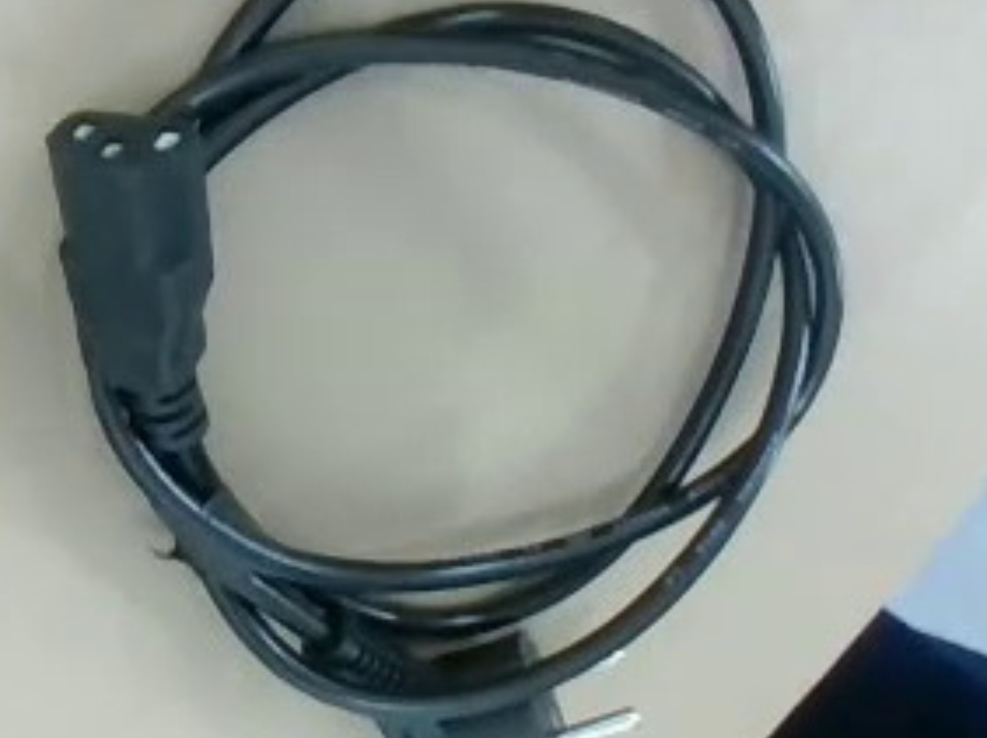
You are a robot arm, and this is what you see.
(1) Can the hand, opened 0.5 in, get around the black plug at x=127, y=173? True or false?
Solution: false
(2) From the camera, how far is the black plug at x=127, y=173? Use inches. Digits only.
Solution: 7.0
